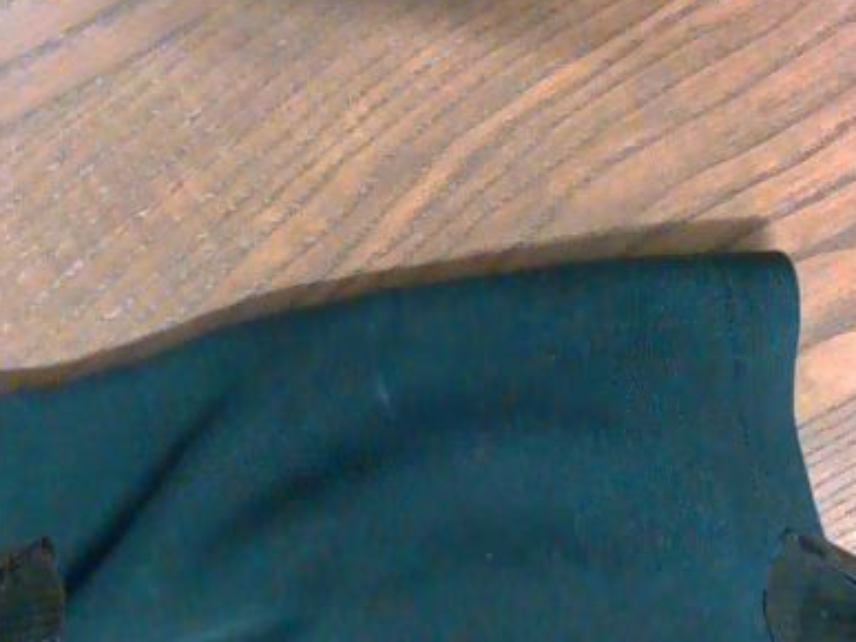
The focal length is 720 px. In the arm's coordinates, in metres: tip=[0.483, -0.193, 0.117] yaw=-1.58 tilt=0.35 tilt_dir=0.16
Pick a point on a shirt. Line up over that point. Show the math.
Shirt: at (414, 443)
Where the gripper would land: (434, 409)
Gap right in the picture: about -0.006 m
Gap up in the picture: about -0.011 m
Picture right, in the arm's axes = (cos(yaw), sin(yaw)) = (cos(-1.58), sin(-1.58)) = (-0.009, -1.000)
Picture up, in the arm's axes = (-sin(yaw), cos(yaw)) = (1.000, -0.009)
Move = gap right * picture right + gap up * picture up = -0.006 * (-0.009, -1.000) + (-0.011) * (1.000, -0.009) = (-0.011, 0.006) m
Goal = tip + move = (0.483, -0.193) + (-0.011, 0.006) = (0.472, -0.187) m
Length of the move = sqrt((-0.011)^2 + 0.006^2) = 0.013 m
Lined up before moving (within 0.02 m)? 0.013 < 0.02, so yes
